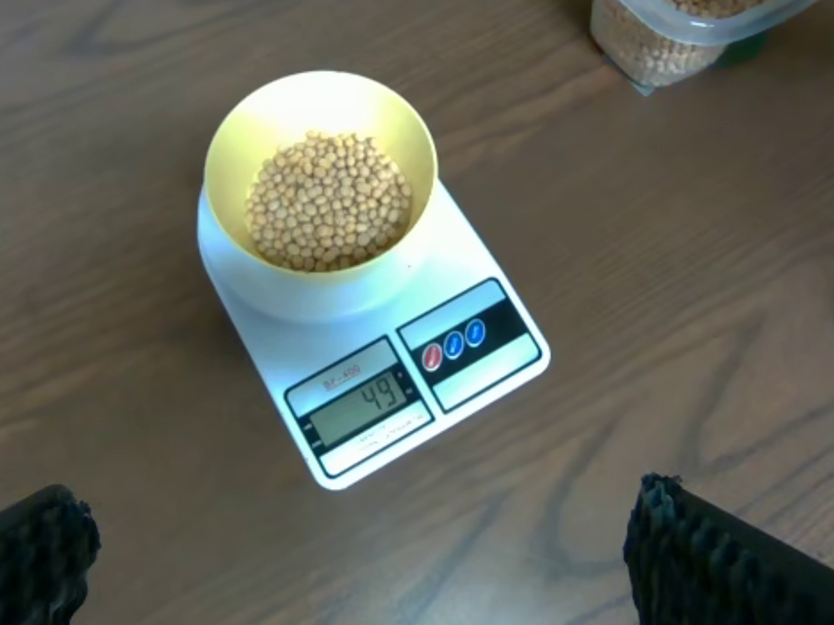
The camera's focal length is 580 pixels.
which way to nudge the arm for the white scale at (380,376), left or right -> Right
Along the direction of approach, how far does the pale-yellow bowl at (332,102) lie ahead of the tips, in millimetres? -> 277mm
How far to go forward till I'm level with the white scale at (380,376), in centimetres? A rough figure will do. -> 21cm
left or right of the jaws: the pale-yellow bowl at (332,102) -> Left
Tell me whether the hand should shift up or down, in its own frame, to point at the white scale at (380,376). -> Down
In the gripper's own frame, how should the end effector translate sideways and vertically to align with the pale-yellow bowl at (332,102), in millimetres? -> Left by 17mm, then up by 38mm
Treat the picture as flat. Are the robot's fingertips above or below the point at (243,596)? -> Above
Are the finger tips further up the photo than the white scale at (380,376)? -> No
